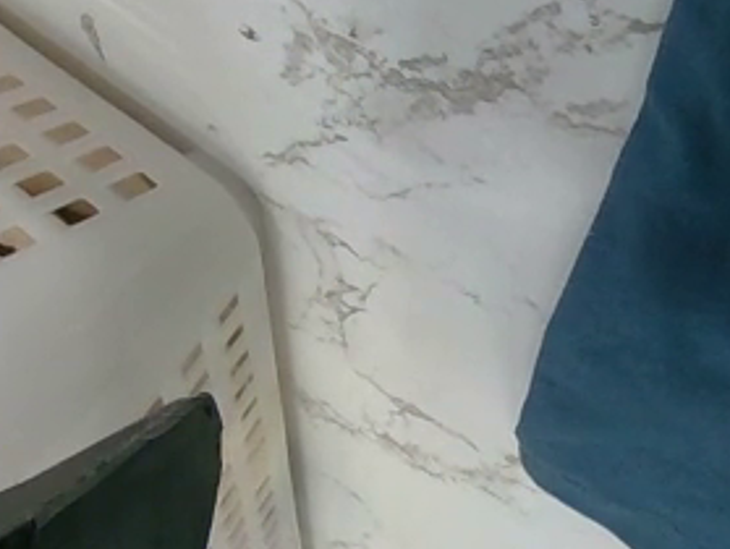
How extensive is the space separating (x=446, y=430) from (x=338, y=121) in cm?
8.5

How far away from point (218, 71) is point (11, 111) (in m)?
0.05

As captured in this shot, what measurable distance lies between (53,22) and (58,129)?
0.123 ft

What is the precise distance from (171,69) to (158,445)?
114 mm

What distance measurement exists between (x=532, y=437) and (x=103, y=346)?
3.25 inches

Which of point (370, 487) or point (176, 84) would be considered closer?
point (176, 84)

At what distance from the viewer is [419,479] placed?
269 mm

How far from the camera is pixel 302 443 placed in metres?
0.31

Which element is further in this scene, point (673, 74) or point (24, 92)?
point (24, 92)

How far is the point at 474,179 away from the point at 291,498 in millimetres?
186

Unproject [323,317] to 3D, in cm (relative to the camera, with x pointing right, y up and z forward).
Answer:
(-0.9, -1.0, 24.6)

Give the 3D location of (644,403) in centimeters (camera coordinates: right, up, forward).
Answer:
(4.7, -2.2, 16.9)

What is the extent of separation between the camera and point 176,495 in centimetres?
13.4

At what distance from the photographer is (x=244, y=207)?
235 mm

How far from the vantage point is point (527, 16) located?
0.14 metres

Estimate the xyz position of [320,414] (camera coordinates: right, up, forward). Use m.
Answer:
(-0.012, -0.039, 0.289)

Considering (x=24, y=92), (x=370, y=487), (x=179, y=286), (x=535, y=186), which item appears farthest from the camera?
(x=370, y=487)

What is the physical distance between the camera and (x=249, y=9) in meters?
0.19

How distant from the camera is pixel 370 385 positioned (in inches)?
9.93

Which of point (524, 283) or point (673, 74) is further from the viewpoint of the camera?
point (524, 283)

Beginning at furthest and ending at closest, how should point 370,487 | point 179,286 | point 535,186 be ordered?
1. point 370,487
2. point 179,286
3. point 535,186

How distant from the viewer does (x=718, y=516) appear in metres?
0.17

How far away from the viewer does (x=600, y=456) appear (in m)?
0.19
